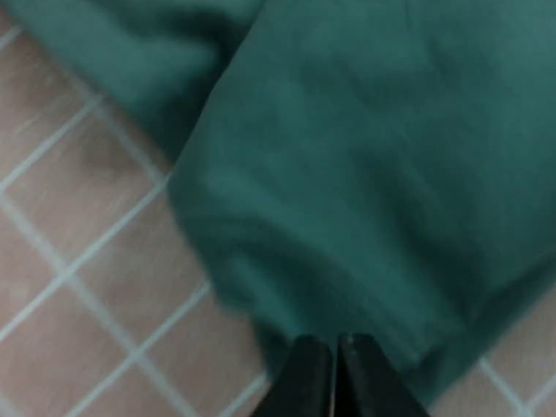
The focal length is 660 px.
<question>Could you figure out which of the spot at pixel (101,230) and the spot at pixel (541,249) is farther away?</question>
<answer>The spot at pixel (101,230)</answer>
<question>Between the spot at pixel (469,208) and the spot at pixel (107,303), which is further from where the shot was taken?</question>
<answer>The spot at pixel (107,303)</answer>
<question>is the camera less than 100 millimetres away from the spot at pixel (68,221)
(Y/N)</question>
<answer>N</answer>
